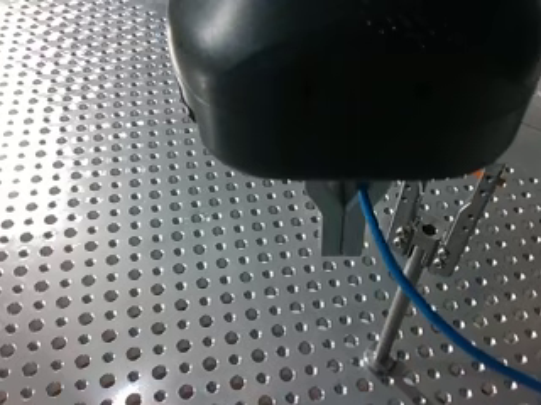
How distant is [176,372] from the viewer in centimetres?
29.5

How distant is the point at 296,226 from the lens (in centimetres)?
37.0

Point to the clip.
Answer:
[433,221]

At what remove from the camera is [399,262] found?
35.1 centimetres

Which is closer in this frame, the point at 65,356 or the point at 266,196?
the point at 65,356

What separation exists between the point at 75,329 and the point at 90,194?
4.41 inches

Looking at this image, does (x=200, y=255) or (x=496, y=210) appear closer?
(x=200, y=255)

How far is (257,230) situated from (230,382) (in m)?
0.115

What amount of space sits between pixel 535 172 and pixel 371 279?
0.592 ft

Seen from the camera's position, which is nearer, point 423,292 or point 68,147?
point 423,292

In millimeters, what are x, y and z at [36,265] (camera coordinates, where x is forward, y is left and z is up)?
(345, 152, -42)

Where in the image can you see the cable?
(455,336)

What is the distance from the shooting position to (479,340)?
0.309m

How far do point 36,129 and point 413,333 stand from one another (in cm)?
33.7

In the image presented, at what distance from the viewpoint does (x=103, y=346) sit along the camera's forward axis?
0.306m

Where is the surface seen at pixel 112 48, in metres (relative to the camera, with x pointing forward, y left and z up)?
(0.522, 0.154, 0.152)

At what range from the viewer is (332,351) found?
11.95 inches

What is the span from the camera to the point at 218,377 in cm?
29.3

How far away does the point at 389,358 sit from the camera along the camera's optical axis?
0.296 m
